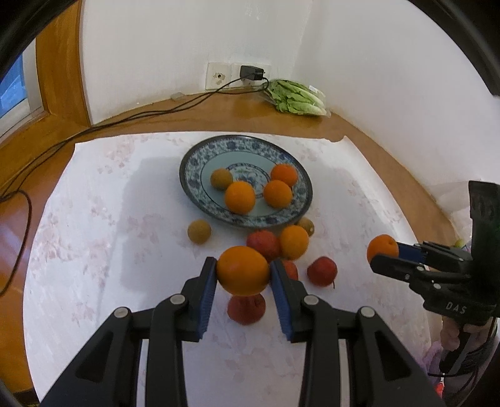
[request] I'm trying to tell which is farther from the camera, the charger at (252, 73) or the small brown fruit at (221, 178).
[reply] charger
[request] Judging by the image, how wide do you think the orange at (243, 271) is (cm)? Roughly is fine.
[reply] 3
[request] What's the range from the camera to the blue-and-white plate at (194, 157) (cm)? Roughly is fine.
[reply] 25
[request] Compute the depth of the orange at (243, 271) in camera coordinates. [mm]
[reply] 104
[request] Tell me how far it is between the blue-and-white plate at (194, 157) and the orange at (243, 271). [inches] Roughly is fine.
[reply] 8
